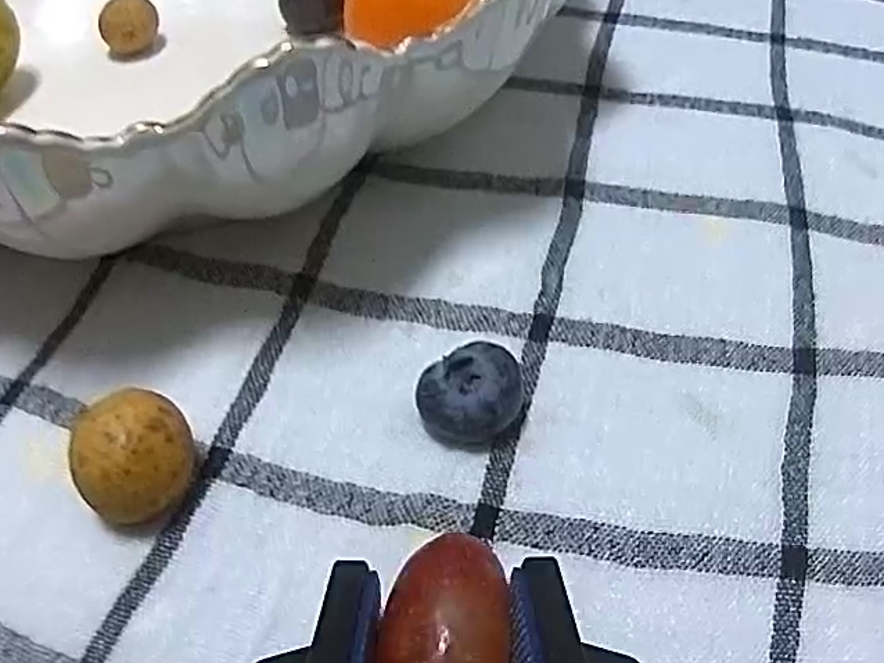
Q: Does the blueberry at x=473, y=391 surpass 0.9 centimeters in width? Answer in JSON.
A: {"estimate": true}
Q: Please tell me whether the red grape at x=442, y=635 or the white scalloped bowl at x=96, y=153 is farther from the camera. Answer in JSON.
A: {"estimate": "white scalloped bowl"}
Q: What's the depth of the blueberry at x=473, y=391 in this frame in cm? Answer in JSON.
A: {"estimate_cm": 16.9}
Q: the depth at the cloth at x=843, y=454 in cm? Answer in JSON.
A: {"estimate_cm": 16.5}
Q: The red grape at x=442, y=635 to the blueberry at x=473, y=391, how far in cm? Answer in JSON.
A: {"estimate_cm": 6.5}
